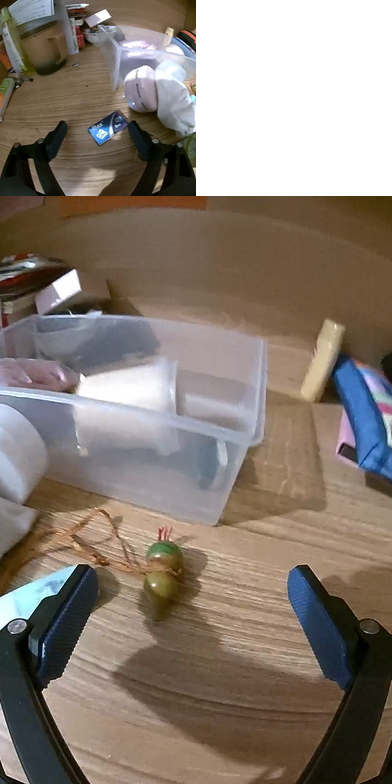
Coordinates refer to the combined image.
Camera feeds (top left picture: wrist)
By my estimate, the blue packet at x=108, y=131 is 112 millimeters from the camera.
The estimated depth of the point at x=137, y=133 from the camera is 84 millimeters.
From where the picture was taken, the point at x=101, y=106 is about 142 millimeters away.
Relative to the camera, the point at x=162, y=125 sits at a depth of 115 millimeters.
Going straight from the blue packet at x=108, y=131 to the point at x=162, y=125 covers 88 millimeters.
